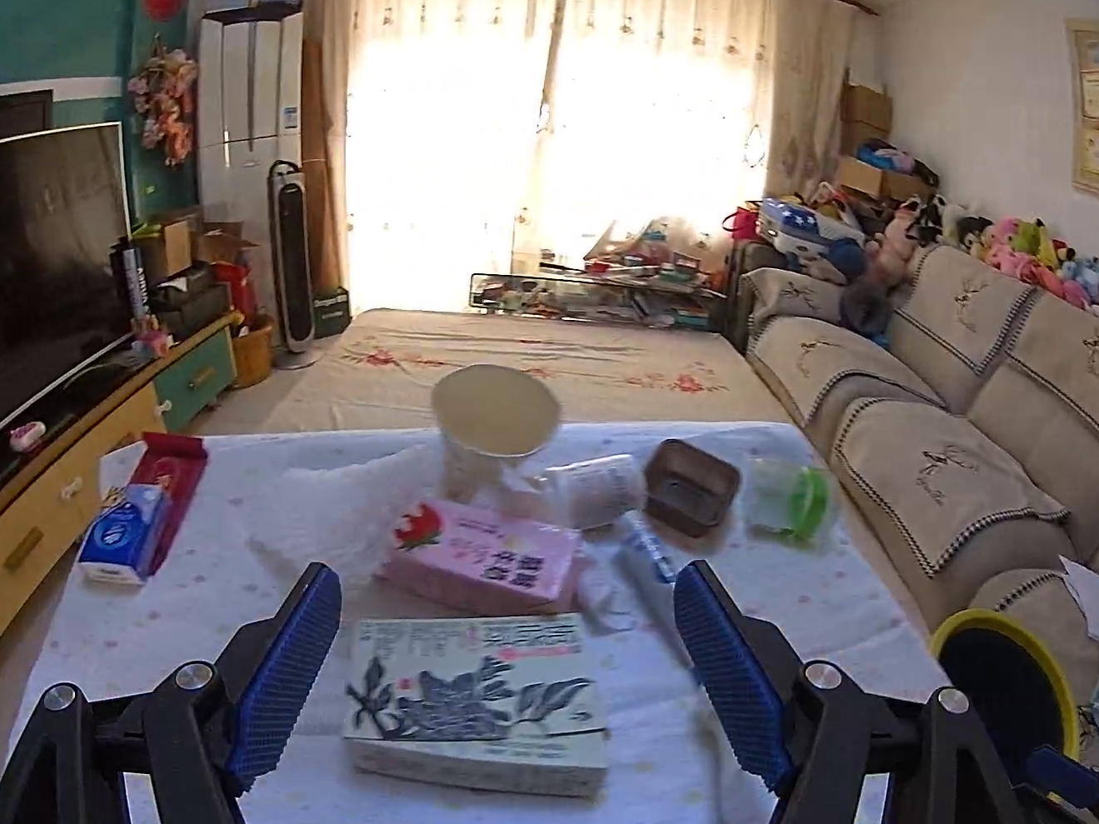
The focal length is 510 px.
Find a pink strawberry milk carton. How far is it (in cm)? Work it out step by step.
Pixel: (475, 560)
Edges: (393, 539), (573, 584)
Span in pixels = sqrt((573 - 393)^2 + (584 - 539)^2) = 186 px
True span: about 10.6 cm
Depth = focal length * true span / span in pixels = 510 * 10.6 / 186 = 29.1 cm
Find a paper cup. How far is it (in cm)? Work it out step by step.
Pixel: (494, 413)
Edges: (442, 436), (559, 417)
Span in pixels = sqrt((559 - 442)^2 + (436 - 417)^2) = 119 px
True span: about 7.7 cm
Depth = focal length * true span / span in pixels = 510 * 7.7 / 119 = 33.0 cm
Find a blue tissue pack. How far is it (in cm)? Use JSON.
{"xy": [119, 545], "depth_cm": 27.5}
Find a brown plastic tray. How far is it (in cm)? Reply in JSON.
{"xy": [693, 488], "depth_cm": 37.9}
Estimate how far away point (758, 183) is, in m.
2.314
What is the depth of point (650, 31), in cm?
192.4
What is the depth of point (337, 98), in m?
2.191
